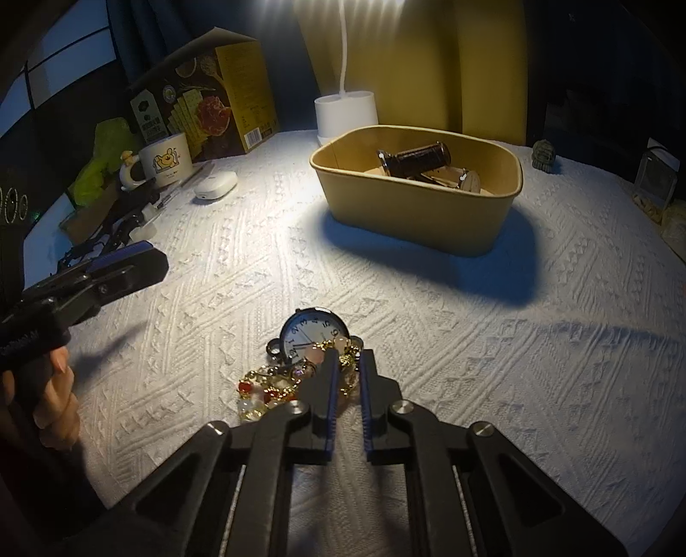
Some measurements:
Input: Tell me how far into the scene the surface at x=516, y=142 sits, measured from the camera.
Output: Roughly 30.9cm from the viewpoint.
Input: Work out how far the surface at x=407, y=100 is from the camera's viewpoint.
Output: About 33.7cm.
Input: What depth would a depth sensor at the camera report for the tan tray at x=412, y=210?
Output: Approximately 16.7cm.
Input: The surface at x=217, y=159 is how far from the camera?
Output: Somewhere near 41.6cm.
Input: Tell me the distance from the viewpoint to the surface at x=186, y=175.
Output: Roughly 38.2cm.
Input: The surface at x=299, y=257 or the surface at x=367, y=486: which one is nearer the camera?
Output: The closer one is the surface at x=367, y=486.
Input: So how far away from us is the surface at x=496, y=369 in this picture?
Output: It's about 12.3cm away.
